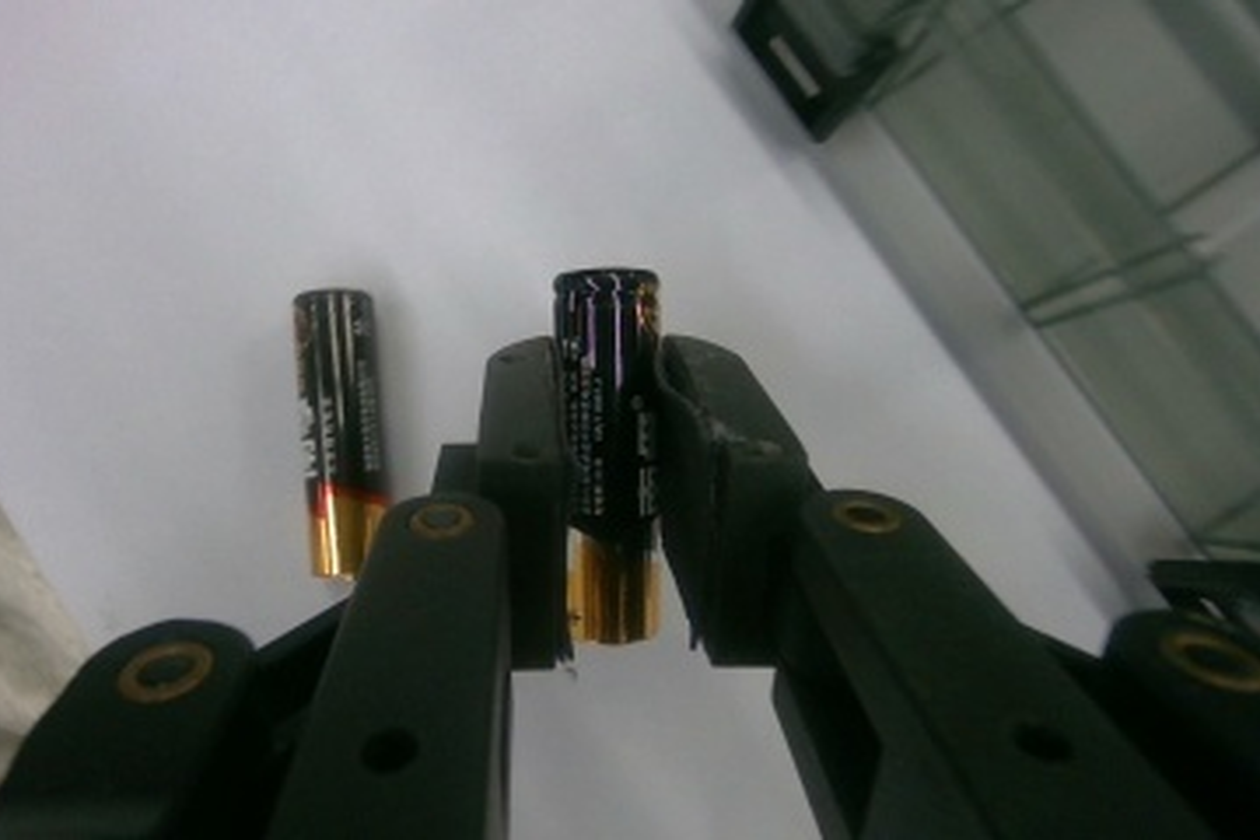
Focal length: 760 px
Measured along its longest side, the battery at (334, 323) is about 2 inches.
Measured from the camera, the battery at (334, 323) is 5 inches away.
